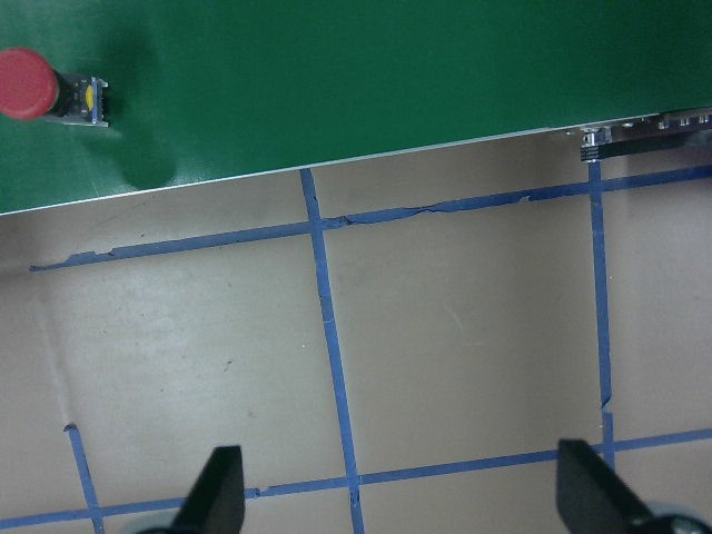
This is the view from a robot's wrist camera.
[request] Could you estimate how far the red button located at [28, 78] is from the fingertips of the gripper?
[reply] 284 millimeters.
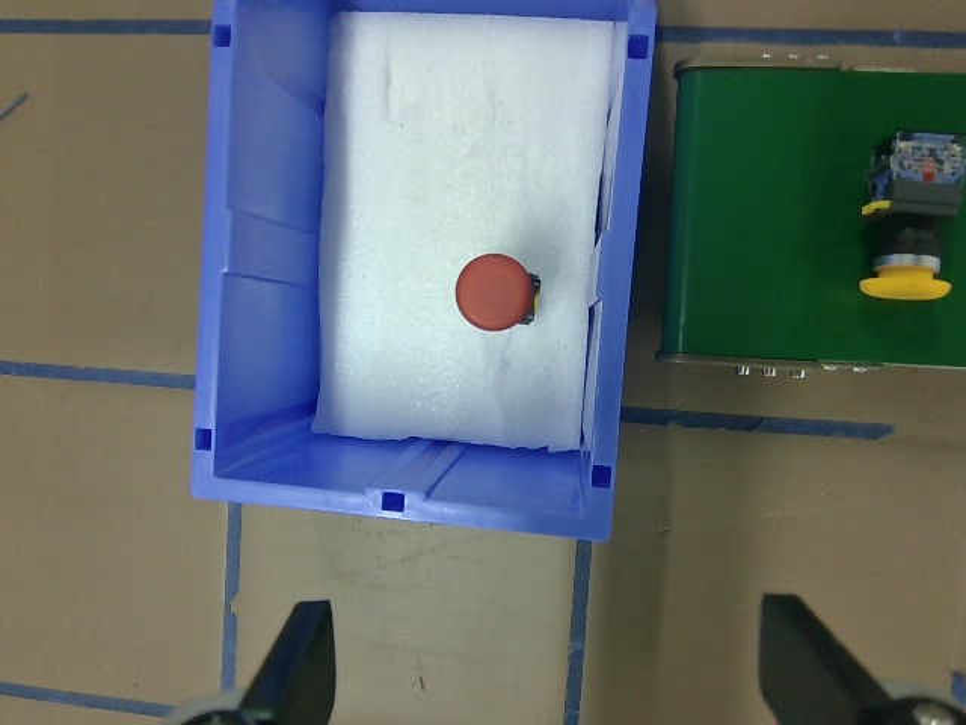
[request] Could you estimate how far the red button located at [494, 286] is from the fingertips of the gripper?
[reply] 207 millimeters.
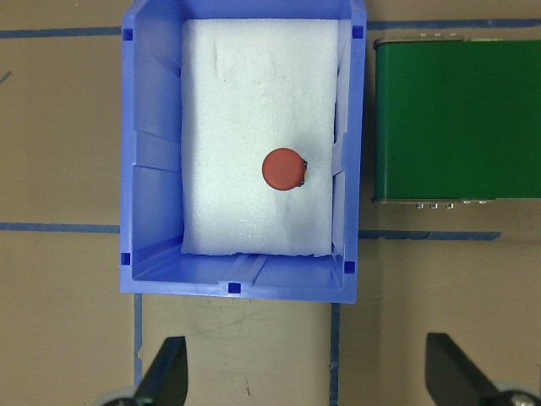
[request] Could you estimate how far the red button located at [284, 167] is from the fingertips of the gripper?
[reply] 210 millimeters.
